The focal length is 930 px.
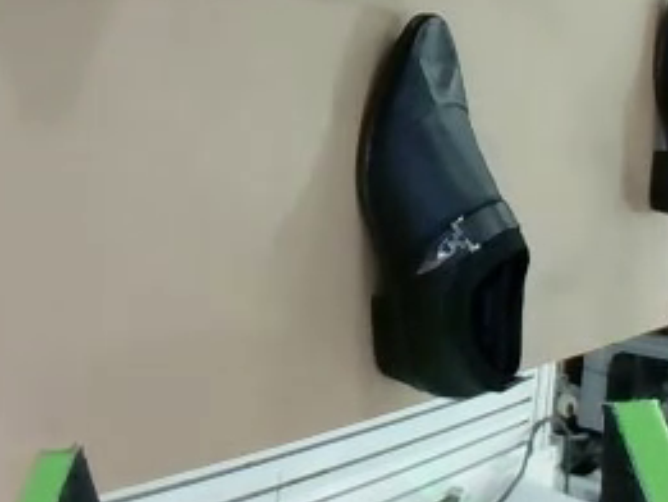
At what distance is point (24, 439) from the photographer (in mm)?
468

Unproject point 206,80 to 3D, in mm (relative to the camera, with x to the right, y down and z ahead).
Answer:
(-74, -98, 530)

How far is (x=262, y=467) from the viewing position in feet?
2.70

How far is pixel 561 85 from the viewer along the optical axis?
858mm

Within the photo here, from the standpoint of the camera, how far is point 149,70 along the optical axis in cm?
49.7

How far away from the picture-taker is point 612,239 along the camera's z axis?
997 mm

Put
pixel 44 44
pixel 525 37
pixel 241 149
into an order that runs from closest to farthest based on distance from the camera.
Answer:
pixel 44 44, pixel 241 149, pixel 525 37

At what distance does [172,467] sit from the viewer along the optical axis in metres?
0.55

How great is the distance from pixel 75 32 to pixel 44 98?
0.127 feet

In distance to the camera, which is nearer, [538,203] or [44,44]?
[44,44]

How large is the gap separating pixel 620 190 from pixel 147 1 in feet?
2.17

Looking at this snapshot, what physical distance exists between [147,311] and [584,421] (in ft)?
9.25

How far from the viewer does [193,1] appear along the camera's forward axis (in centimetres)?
51.2

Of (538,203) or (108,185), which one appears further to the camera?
(538,203)

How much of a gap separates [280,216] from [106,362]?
154mm

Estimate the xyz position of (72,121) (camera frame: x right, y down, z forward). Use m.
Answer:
(-0.135, -0.066, 0.464)

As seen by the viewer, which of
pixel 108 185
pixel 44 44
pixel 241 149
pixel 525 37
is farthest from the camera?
pixel 525 37

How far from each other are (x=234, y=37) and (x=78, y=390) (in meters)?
0.22

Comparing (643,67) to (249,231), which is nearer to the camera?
(249,231)

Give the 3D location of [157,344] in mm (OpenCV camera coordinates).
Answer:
(-102, 55, 531)

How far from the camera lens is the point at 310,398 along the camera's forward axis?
2.102ft

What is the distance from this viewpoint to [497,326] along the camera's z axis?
65.8 cm

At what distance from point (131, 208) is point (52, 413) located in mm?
120
